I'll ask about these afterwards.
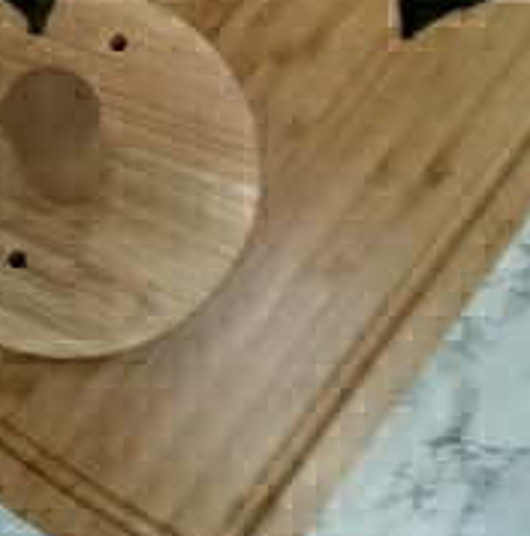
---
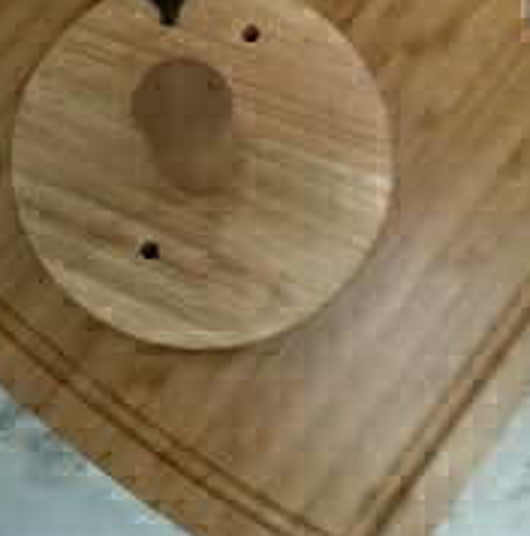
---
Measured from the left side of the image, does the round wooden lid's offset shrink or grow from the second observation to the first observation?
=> shrink
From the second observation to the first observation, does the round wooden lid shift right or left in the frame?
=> left
